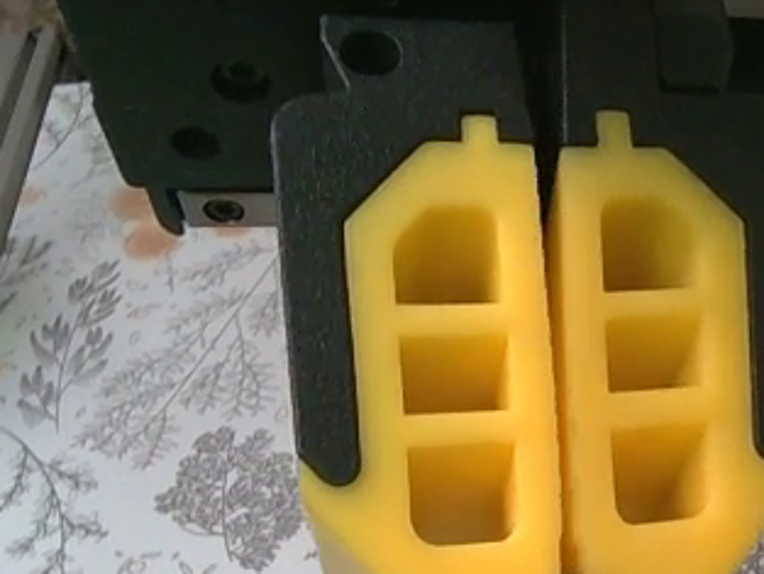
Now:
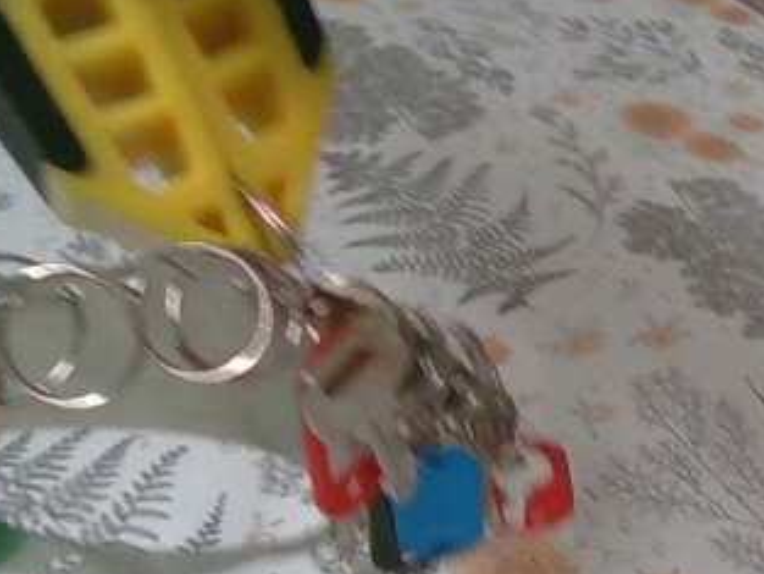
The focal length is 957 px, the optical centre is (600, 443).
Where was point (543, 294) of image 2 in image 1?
out of view
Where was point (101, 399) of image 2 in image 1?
moved
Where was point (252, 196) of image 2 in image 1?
moved
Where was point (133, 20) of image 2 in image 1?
moved
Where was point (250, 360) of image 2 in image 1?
moved
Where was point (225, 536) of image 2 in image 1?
out of view
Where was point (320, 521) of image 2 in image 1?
out of view
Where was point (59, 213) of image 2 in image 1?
moved
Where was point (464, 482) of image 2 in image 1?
moved
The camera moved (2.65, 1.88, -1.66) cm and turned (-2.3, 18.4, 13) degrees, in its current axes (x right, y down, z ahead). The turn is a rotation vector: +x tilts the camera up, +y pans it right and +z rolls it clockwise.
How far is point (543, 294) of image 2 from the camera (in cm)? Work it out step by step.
In image 1: out of view, so can't triangulate
Depth ≈ 44.3 cm
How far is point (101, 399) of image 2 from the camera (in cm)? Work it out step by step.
In image 1: it moved, so can't triangulate
Depth ≈ 16.4 cm
